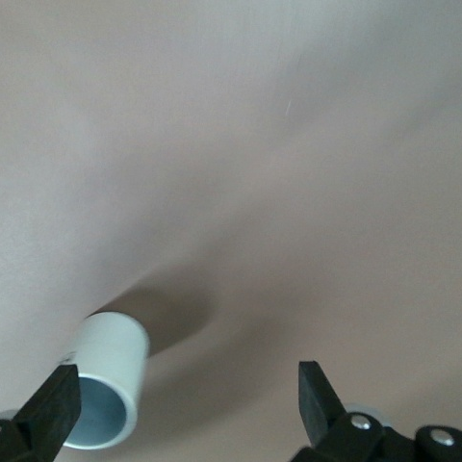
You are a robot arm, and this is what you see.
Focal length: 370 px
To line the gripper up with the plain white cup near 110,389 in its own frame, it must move 81 millimeters down.
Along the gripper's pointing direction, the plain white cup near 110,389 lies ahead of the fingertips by 126 millimeters.
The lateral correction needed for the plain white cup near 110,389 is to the left.
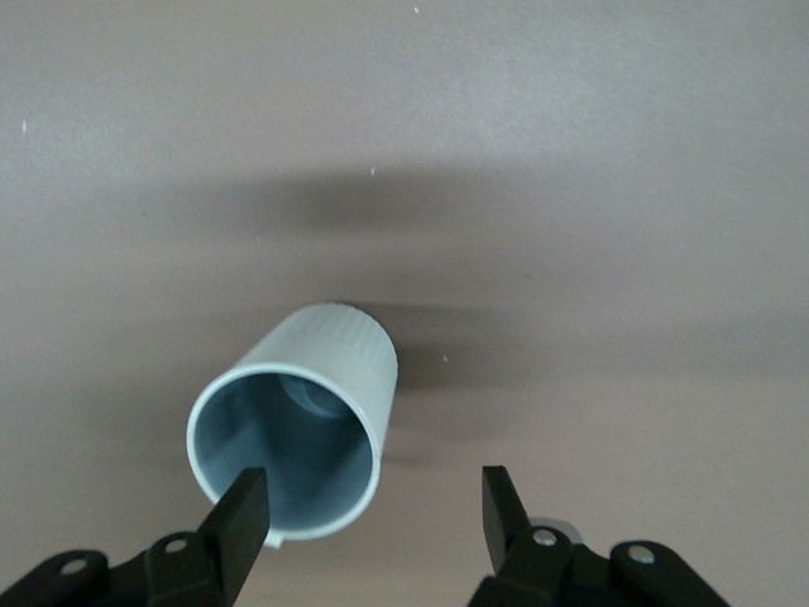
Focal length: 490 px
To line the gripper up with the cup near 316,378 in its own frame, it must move 27 millimeters up.
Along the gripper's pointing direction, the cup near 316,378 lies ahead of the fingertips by 35 millimeters.
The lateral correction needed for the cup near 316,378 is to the left.
